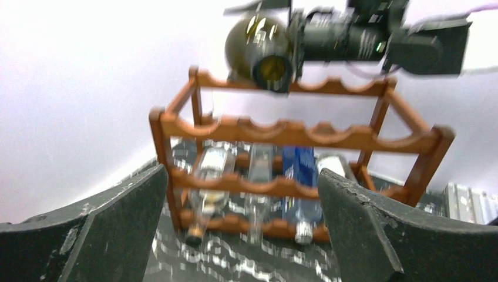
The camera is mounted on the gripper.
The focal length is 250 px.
Moving the blue bottle at column 301, row 211 over to the rack at column 427, row 142 requires a horizontal shift in the frame to the right.
In image terms, the vertical direction the blue bottle at column 301, row 211 must move to reach the rack at column 427, row 142 is up.
